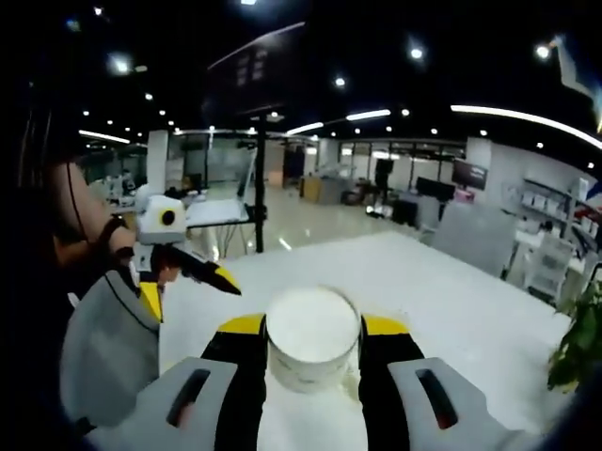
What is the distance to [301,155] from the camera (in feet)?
19.30

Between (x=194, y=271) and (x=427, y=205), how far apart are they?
2.67 metres

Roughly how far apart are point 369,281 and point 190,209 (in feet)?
2.54

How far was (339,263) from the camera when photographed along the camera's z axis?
0.73 m

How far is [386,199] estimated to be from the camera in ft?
16.47

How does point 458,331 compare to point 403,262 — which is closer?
point 458,331

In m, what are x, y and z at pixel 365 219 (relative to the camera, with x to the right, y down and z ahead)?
(1.272, -0.216, 4.527)

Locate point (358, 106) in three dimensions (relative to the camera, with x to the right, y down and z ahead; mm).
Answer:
(1120, -2850, 3928)

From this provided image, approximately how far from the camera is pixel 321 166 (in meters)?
5.70

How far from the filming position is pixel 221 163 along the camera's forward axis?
18.494 ft

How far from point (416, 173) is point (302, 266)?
571.8cm

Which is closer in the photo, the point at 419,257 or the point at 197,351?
the point at 197,351

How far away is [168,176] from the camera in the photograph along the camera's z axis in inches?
199.34

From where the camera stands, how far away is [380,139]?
17.848 ft

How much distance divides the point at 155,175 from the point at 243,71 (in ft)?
20.18

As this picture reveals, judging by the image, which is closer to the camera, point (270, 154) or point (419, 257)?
point (419, 257)

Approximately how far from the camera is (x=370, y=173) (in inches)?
229.85
